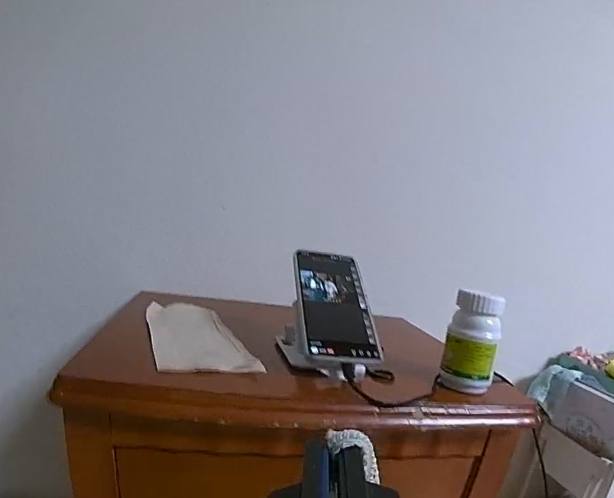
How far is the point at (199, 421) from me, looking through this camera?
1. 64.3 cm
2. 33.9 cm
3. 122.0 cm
2.
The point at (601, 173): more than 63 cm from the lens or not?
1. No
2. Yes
2.
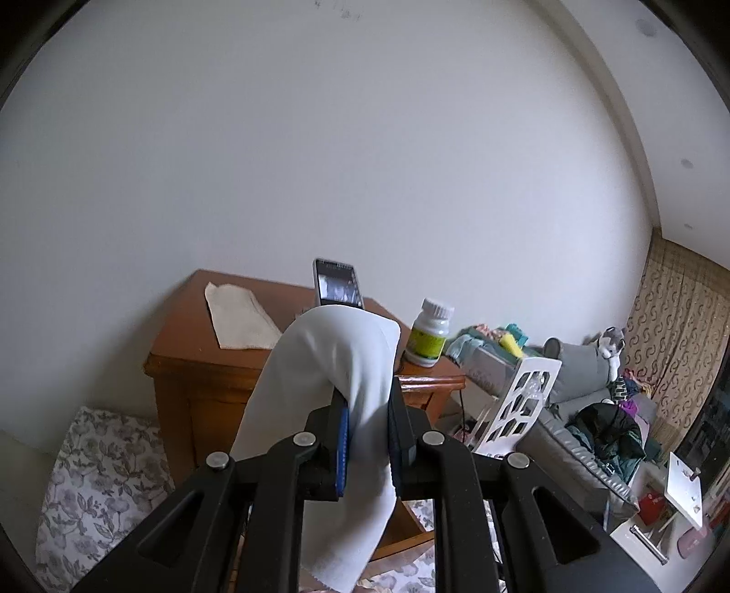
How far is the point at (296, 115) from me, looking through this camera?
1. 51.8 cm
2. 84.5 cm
1.
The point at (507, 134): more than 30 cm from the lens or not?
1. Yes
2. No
1.
